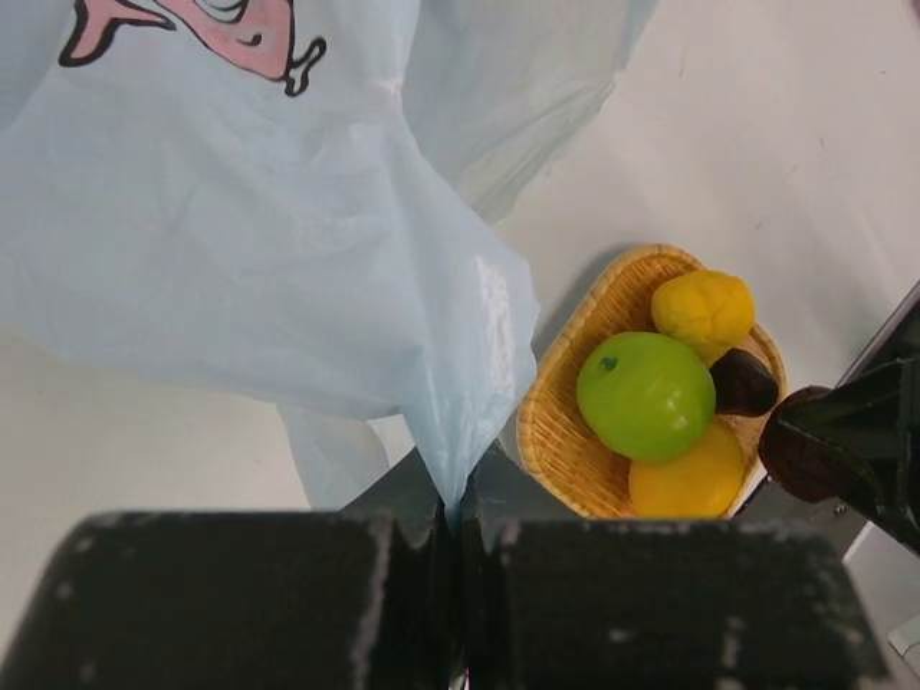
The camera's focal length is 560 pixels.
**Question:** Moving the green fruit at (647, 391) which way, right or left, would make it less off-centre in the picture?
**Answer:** Left.

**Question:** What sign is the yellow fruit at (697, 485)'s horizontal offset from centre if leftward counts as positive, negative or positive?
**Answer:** Negative.

